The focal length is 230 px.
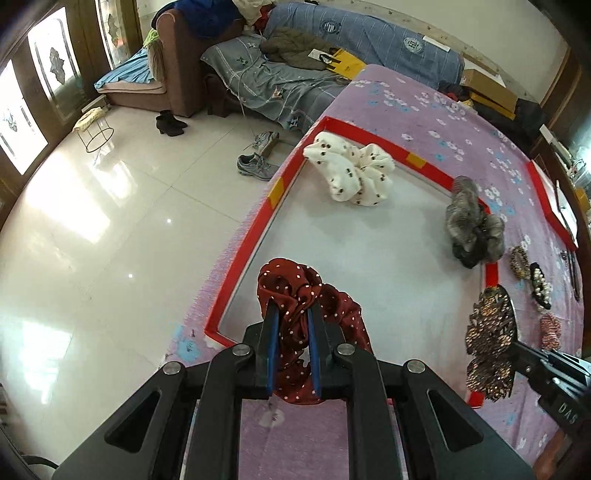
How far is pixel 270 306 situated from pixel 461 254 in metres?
0.213

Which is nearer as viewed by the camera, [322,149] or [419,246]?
[322,149]

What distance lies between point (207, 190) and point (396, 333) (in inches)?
47.76

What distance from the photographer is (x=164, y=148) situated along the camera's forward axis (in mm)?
1314

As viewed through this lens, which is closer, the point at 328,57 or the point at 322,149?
the point at 322,149

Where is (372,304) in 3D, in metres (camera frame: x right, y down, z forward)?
(0.067, 0.049, 0.181)

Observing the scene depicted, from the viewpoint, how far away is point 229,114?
1461mm

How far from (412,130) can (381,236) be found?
0.260 m

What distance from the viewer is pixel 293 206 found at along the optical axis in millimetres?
209

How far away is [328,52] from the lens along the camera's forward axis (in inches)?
42.42

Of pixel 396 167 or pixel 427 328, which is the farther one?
pixel 396 167

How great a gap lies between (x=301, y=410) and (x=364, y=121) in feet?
1.236

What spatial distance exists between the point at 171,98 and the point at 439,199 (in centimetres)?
184.6

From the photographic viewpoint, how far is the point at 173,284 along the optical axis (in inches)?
37.02

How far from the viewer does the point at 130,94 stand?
1.340 m

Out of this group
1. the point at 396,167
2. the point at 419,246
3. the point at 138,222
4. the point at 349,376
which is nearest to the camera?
the point at 349,376

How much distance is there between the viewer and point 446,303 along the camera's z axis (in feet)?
0.622

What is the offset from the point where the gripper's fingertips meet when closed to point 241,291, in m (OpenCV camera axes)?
(-0.041, 0.000, 0.042)

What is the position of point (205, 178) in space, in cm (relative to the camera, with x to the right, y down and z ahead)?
(-51.4, -39.4, 120.7)

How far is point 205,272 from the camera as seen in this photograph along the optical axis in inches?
38.57

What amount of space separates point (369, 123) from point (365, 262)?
0.243 meters

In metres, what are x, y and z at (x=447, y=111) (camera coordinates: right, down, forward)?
(0.398, -0.352, 0.410)

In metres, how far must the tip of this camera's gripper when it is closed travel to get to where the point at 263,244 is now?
0.074

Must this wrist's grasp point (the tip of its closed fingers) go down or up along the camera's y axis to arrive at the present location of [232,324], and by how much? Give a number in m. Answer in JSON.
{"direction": "down", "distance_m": 0.025}

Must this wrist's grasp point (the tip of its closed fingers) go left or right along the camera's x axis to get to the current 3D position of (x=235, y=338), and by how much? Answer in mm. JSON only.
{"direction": "left", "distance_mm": 44}

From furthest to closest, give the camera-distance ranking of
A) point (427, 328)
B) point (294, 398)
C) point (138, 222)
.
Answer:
point (138, 222) > point (427, 328) > point (294, 398)

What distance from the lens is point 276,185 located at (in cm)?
18.9
